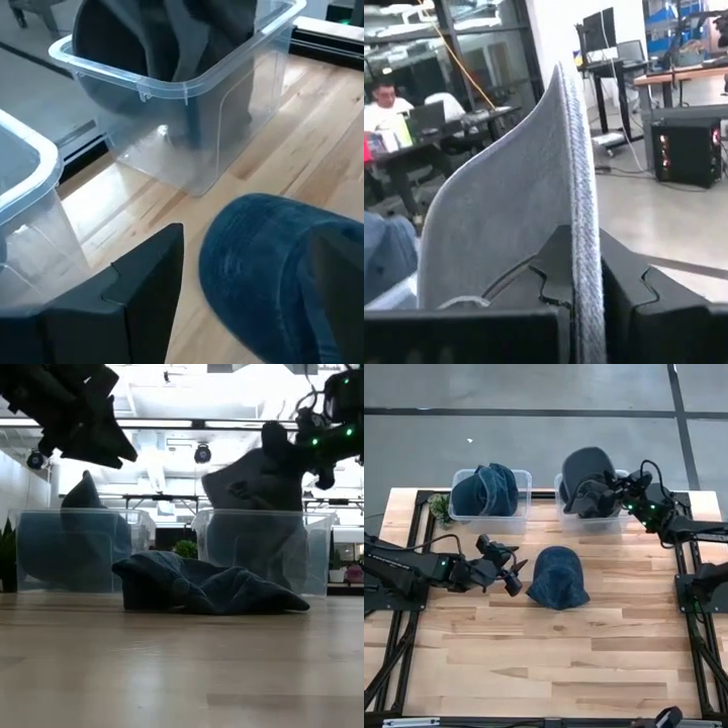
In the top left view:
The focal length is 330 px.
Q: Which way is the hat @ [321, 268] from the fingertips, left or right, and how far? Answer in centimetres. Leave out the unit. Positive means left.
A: -1.9
